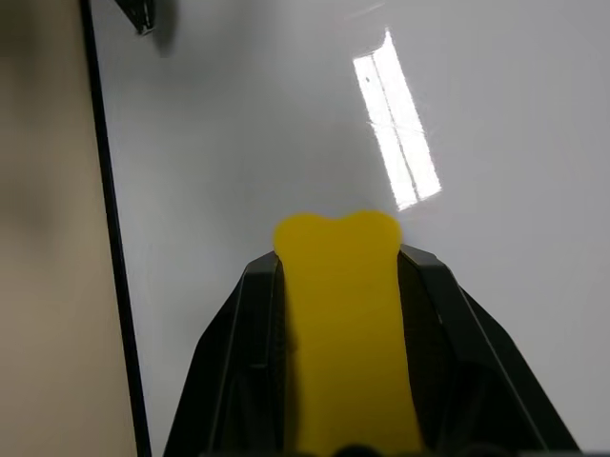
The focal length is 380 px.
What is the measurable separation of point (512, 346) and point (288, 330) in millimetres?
43

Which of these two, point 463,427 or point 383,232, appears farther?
point 383,232

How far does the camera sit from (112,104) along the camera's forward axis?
15.9cm

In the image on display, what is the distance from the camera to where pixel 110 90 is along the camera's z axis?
0.525 ft

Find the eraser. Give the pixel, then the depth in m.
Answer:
(343, 323), 0.081 m

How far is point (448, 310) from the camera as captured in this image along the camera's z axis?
0.068 m

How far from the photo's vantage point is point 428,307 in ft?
0.235

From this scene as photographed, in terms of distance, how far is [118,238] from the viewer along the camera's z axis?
152 mm

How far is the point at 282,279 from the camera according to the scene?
0.282ft

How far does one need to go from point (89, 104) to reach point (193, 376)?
145 mm

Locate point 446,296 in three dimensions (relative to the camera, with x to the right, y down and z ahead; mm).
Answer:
(28, 13, 72)

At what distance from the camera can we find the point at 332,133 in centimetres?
14.2

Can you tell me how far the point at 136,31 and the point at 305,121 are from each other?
87 mm

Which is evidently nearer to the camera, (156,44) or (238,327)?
(238,327)

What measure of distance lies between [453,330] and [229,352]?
0.126 feet

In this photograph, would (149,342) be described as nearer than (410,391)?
No

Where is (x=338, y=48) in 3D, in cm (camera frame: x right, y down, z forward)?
(1.5, -7.0, 14.5)

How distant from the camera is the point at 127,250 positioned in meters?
0.151
